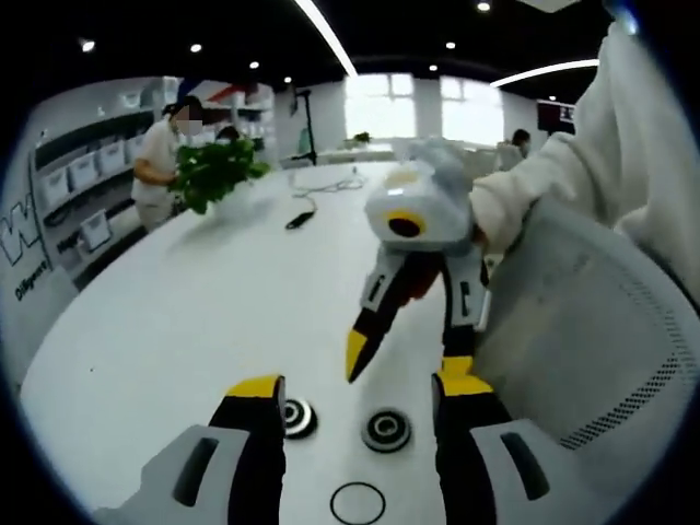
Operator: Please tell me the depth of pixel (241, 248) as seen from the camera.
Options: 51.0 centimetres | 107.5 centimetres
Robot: 51.0 centimetres
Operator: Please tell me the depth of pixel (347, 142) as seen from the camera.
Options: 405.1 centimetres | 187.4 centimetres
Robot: 405.1 centimetres
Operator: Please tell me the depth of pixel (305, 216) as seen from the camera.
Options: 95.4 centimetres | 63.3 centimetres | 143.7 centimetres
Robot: 63.3 centimetres
